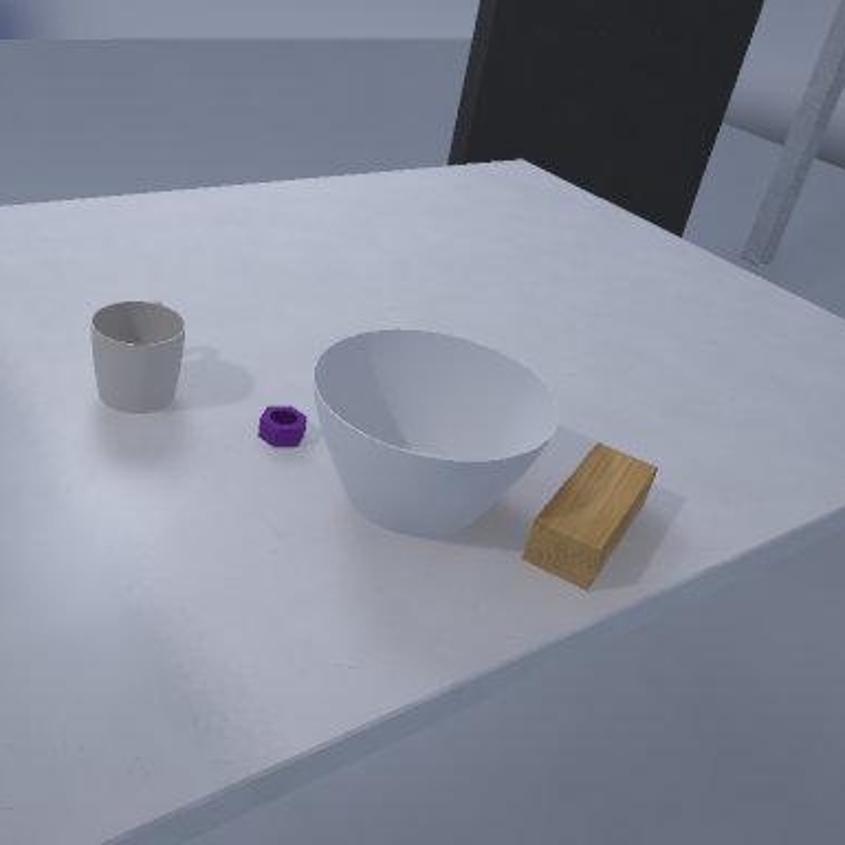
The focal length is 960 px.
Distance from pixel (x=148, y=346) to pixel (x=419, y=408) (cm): 21
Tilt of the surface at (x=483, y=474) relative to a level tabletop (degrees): 76
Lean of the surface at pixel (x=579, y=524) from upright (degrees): 89
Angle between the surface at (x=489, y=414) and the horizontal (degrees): 68
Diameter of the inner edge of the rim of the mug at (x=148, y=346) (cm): 7
